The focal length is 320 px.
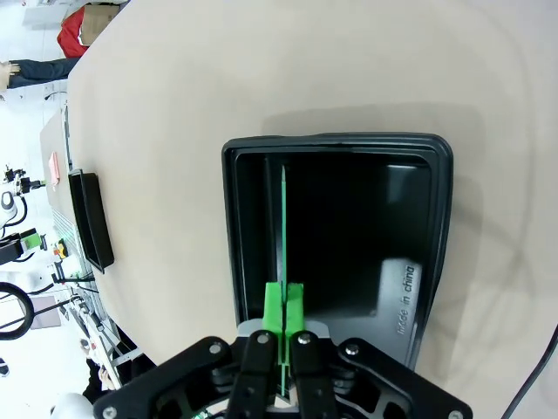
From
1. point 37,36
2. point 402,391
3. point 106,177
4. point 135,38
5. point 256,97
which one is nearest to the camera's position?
point 402,391

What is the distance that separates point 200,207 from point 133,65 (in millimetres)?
203

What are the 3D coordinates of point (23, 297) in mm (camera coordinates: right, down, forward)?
(-513, 159, 460)

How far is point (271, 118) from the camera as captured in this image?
202mm

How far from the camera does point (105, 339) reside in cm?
160.5

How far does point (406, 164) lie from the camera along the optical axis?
149 millimetres

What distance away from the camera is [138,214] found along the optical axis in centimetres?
38.4

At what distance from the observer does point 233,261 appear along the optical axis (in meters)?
0.213

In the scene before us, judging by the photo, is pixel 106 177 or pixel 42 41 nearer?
pixel 106 177

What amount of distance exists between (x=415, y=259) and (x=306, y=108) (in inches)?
4.30

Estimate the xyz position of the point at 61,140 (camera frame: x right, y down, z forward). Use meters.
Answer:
(-1.105, -0.394, 1.283)

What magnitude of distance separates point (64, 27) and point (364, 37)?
3162 mm

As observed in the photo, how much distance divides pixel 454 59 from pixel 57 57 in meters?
3.584

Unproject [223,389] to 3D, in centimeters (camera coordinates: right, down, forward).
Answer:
(-2.0, 6.1, 9.9)

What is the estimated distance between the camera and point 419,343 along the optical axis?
136mm

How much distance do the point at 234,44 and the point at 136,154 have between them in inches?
8.20

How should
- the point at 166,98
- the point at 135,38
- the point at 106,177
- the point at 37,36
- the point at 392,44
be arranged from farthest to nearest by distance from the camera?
the point at 37,36 > the point at 106,177 > the point at 135,38 > the point at 166,98 > the point at 392,44

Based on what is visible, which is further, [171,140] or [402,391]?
[171,140]

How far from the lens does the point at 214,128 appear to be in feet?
0.797

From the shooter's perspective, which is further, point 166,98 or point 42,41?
point 42,41

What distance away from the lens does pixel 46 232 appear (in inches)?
84.76

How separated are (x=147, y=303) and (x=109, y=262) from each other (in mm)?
124

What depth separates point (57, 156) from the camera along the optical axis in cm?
142.6
